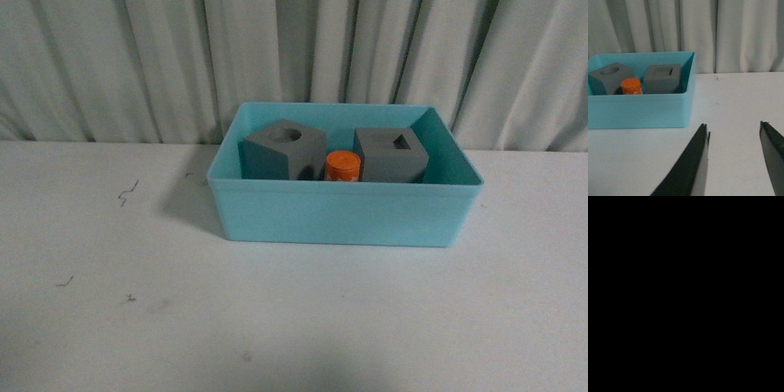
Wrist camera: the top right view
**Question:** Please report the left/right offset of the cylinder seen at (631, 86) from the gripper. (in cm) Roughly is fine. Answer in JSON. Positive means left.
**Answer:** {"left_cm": 20}

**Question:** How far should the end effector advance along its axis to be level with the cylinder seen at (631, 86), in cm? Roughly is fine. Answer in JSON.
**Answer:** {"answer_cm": 34}

